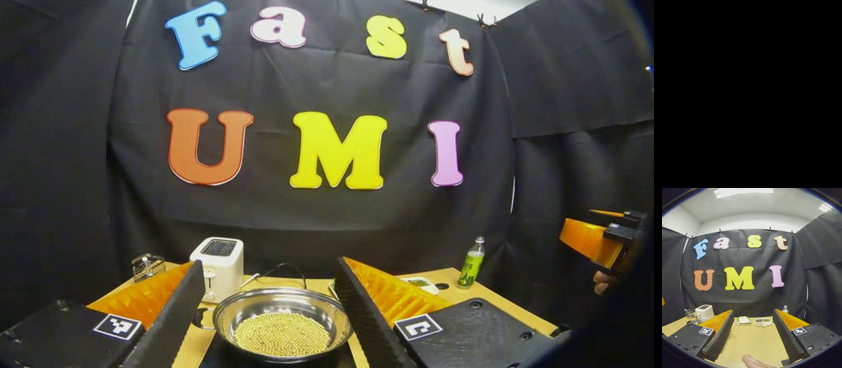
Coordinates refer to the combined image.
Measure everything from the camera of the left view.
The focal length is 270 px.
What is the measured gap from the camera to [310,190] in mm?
967

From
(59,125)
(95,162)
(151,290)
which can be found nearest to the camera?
(151,290)

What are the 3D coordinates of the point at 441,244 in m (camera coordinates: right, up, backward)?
(0.524, -0.319, -1.100)

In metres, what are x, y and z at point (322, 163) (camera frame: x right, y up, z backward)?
(-0.018, 0.086, -0.973)

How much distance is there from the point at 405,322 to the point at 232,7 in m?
1.263

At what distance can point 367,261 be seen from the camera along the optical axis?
1.024 metres

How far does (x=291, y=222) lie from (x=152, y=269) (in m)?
0.518

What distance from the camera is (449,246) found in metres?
1.110

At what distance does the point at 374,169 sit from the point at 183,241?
78.8 centimetres

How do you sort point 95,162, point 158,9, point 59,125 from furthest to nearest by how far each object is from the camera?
point 158,9 > point 95,162 > point 59,125

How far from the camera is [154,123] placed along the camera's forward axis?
32.08 inches

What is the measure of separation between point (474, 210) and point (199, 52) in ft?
4.751

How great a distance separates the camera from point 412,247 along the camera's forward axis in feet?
3.505

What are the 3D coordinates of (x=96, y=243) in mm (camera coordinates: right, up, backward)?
(-831, -296, -692)

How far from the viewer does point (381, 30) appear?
0.998 m

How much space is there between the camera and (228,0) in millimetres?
838

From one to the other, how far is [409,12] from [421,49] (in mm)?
252

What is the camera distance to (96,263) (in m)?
0.675

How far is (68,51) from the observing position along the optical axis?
0.454 meters

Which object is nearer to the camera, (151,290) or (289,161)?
(151,290)

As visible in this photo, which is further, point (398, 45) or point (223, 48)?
point (398, 45)

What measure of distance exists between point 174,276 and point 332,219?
875 millimetres

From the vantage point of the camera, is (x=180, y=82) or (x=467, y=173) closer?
(x=180, y=82)
